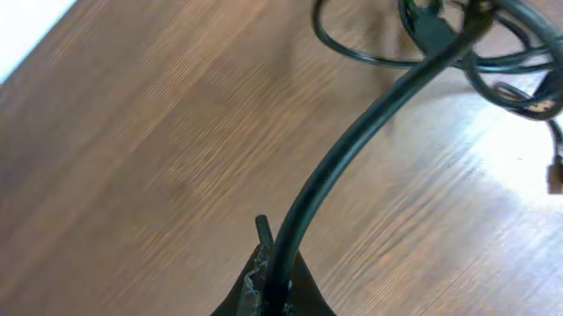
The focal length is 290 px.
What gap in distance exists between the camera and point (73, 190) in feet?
0.972

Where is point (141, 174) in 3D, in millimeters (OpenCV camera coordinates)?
(-146, 17, 295)

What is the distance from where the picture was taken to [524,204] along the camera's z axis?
0.959ft

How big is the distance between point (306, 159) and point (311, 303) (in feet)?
0.776

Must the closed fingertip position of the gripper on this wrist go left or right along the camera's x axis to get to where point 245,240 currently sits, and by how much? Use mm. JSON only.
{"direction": "left", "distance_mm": 37}

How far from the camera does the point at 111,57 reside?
0.959 feet

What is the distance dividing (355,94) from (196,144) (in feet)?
0.560

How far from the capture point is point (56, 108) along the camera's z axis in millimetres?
294

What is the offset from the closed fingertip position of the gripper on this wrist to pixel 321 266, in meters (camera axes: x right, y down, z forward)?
(0.042, 0.079, 0.200)

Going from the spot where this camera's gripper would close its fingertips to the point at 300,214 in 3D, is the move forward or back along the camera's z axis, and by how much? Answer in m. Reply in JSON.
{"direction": "back", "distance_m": 0.023}

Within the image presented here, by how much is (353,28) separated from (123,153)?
269 mm

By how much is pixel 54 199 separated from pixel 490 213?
45.5cm

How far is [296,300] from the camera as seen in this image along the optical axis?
0.061 meters

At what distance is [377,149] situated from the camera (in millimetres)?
292

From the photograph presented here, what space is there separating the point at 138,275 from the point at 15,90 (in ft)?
0.758

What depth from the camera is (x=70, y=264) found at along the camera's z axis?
29.8 cm

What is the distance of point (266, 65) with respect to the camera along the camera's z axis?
0.291 meters

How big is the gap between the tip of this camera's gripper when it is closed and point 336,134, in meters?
0.213

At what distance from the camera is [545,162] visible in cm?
29.1

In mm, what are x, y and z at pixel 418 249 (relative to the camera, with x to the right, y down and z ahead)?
(141, 95, 294)

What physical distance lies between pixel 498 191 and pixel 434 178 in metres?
0.068

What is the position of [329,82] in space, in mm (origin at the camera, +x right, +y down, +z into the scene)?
(48, -78, 291)
